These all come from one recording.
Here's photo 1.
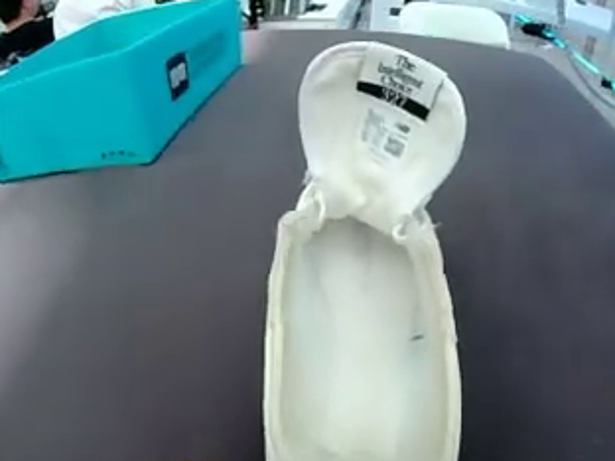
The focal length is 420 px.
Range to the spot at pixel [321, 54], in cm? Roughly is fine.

The camera is 17 centimetres from the spot at pixel [321, 54].

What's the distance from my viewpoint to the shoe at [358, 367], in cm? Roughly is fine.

It's roughly 22 centimetres from the lens.

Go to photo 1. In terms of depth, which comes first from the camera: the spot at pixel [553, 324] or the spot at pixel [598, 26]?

Closer: the spot at pixel [553, 324]

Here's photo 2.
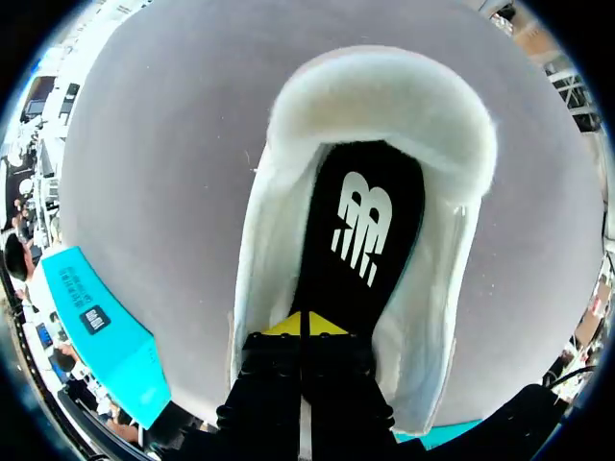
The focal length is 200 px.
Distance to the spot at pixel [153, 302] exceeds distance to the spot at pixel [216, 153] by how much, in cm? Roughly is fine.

Just about 6 centimetres.

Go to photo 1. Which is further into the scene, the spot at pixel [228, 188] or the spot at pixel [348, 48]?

The more distant is the spot at pixel [228, 188].

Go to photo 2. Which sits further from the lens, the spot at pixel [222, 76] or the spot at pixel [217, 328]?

The spot at pixel [217, 328], I'd say.

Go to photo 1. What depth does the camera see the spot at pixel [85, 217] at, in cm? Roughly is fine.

Its depth is about 39 centimetres.

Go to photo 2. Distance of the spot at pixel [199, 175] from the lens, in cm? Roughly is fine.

Somewhere near 16 centimetres.

